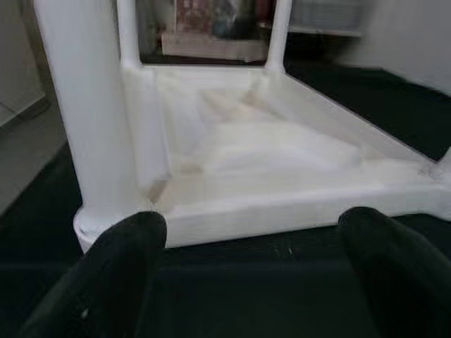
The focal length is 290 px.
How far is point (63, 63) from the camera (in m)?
0.14
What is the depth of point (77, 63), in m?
0.14
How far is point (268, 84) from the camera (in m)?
0.54
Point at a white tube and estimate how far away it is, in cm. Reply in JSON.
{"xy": [77, 28], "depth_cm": 13.7}
